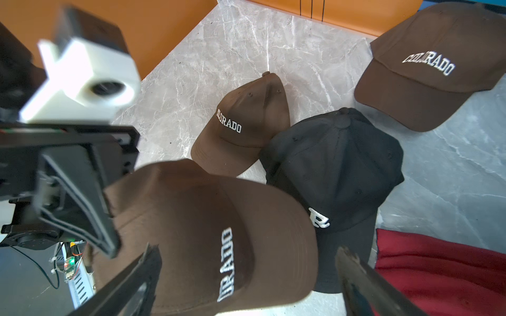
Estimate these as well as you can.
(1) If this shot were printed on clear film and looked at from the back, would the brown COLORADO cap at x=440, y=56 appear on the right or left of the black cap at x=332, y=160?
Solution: left
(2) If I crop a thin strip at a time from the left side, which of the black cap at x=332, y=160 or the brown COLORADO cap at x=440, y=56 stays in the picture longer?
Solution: the brown COLORADO cap
